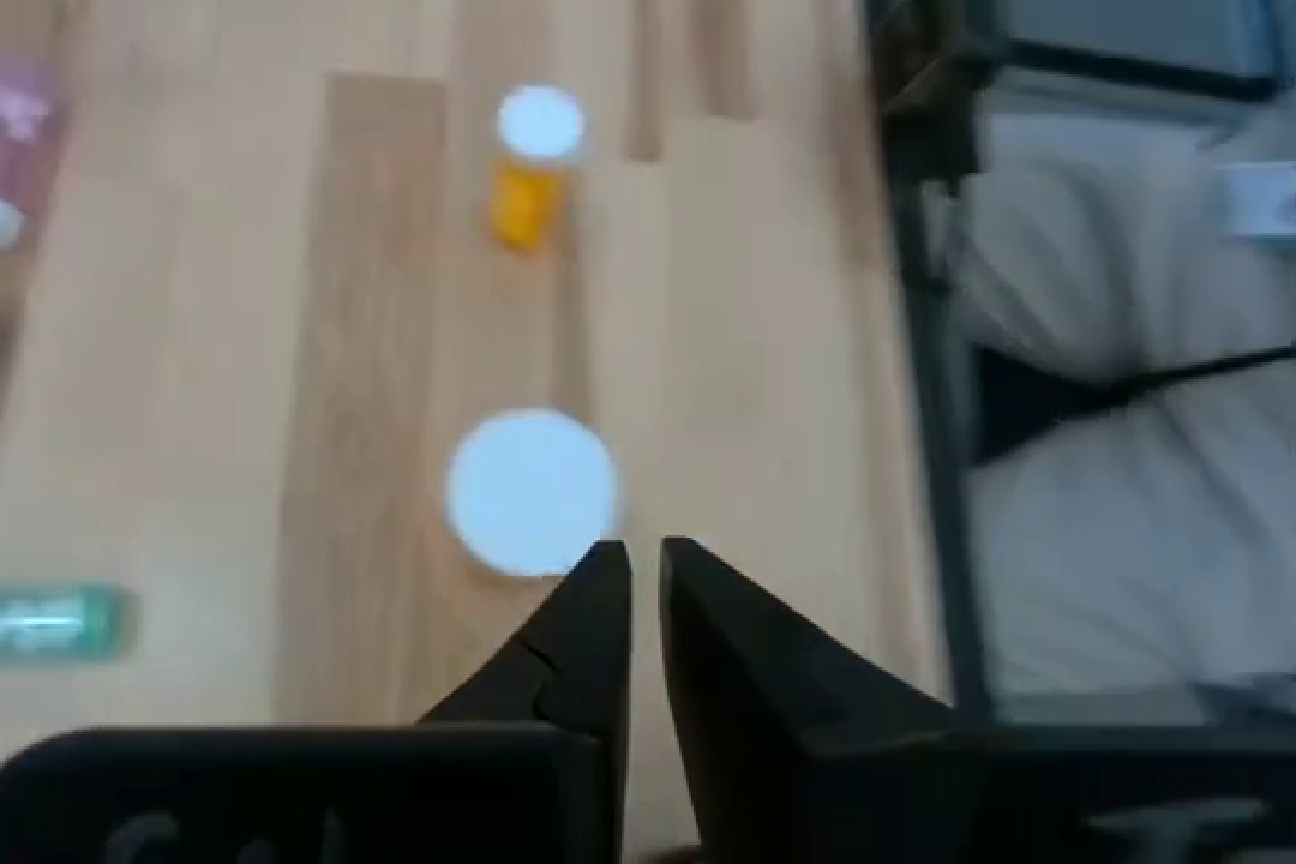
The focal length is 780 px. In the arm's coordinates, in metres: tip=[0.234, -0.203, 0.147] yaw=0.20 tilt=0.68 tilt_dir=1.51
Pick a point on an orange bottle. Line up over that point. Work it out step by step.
Orange bottle: pixel (538, 116)
Spot straight below the gripper: (504, 638)
Gap right in the picture ≈ -0.001 m
Gap up in the picture ≈ 0.154 m
Picture right, in the arm's axes = (cos(yaw), sin(yaw)) = (cos(0.20), sin(0.20)) = (0.980, 0.199)
Picture up, in the arm's axes = (-sin(yaw), cos(yaw)) = (-0.199, 0.980)
Move = gap right · picture right + gap up · picture up = -0.001 · (0.980, 0.199) + 0.154 · (-0.199, 0.980) = (-0.032, 0.151) m
Goal = tip + move = (0.234, -0.203) + (-0.032, 0.151) = (0.202, -0.052) m
Distance to move = √((-0.032)² + 0.151²) = 0.154 m
Lined up before moving (within 0.02 m)? 0.154 ≥ 0.02, so no
